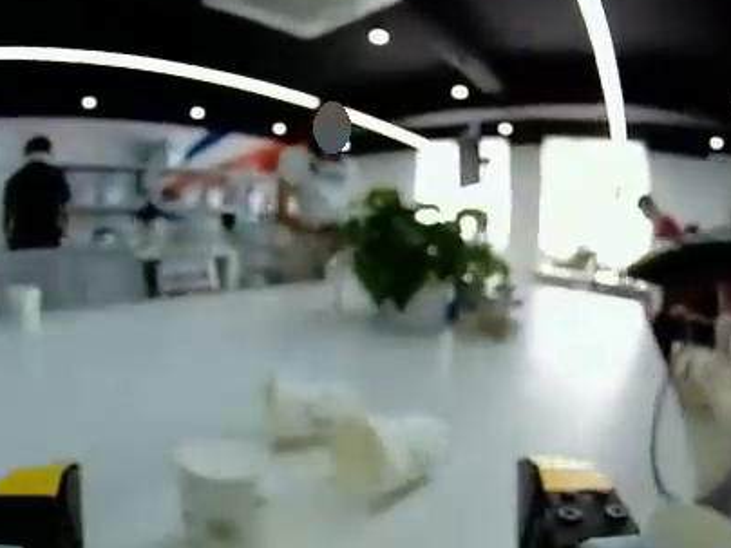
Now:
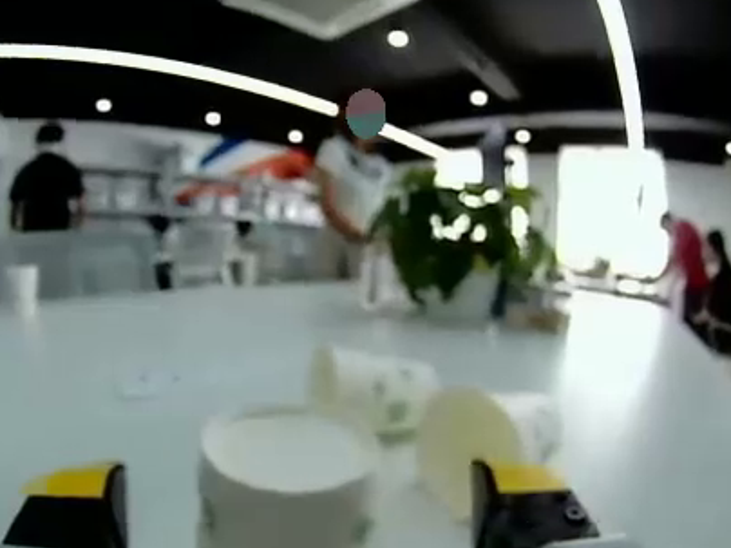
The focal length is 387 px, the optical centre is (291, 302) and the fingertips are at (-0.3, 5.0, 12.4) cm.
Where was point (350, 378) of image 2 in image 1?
[286, 402]
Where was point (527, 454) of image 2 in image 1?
[396, 470]
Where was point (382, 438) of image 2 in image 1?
[313, 444]
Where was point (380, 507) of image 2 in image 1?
[308, 500]
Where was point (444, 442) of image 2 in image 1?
[349, 450]
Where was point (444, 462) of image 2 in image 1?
[349, 464]
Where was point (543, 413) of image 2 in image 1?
[429, 430]
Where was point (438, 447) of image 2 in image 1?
[346, 453]
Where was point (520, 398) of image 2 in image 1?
[407, 419]
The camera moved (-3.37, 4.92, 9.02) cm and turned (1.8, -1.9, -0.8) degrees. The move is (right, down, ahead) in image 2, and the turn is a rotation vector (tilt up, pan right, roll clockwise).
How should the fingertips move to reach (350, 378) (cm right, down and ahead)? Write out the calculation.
Same point in image 1: (286, 402)
Lens distortion: small
Without the rotation = (286, 402) rotated by (-1.8, 1.9, 0.8) degrees = (297, 415)
Disparity in x = 297 − 350 = -53 px
Pixels from centre = 297 − 291 = 6 px
Depth = (focal length × move right − pixels from centre × move ahead) ÷ disparity = (387 × (-3.37) − 6 × 9.02) ÷ (-53) = (-1304.19 − 54.12) ÷ (-53) = -1358.31 ÷ (-53) = 25.6 cm
Right of the camera = (x − centre x) × depth ÷ focal length = (350 − 291) × 25.6 ÷ 387 = 3.9 cm
Down from the camera = (y − centre y) × depth ÷ focal length = (378 − 302) × 25.6 ÷ 387 = 5.0 cm
From the fingertips = (right, down, depth) − fingertips = (3.9, 5.0, 25.6) − (-0.3, 5.0, 12.4) = (4.2, 0.0, 13.2) cm
Between the fingers? no
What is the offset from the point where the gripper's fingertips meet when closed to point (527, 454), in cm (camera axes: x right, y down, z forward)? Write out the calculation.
Same point in image 1: (396, 470)
Lens distortion: too large to triangulate
Depth ≈ 15.7 cm
Right of the camera ≈ 11.9 cm
Down from the camera ≈ 7.7 cm
From the fingertips = (right, down, depth) − fingertips = (11.9, 7.7, 15.7) − (-0.3, 5.0, 12.4) = (12.2, 2.7, 3.3) cm
Between the fingers? no
